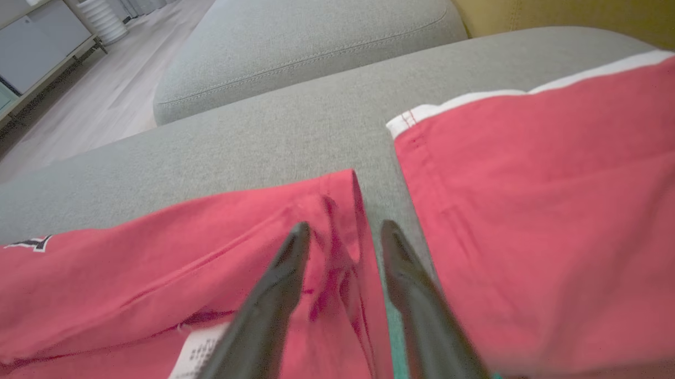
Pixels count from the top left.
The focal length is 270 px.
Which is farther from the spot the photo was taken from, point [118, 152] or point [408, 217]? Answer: Point [118, 152] is further away.
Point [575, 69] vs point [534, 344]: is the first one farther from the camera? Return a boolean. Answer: True
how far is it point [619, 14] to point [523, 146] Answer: About 0.387 metres apart.
